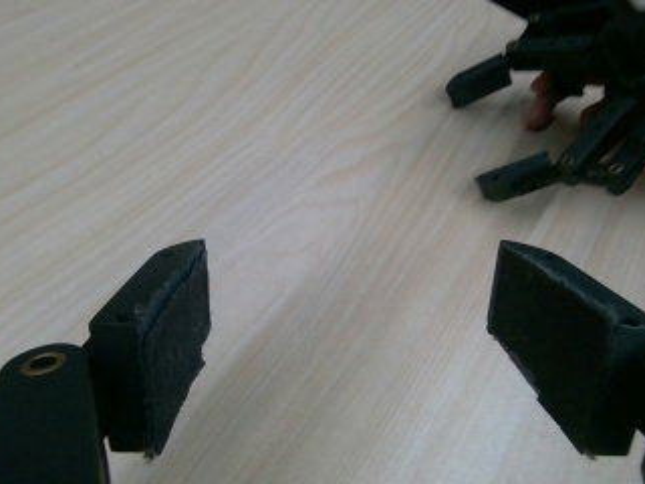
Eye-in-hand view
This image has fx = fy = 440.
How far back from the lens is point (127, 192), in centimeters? 22.8 centimeters
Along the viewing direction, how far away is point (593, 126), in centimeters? 23.6 centimeters
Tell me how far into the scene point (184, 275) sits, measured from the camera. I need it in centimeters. 8.5 centimeters
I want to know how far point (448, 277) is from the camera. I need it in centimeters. 23.8 centimeters
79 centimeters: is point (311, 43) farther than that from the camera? no
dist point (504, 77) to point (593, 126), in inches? 3.1 inches
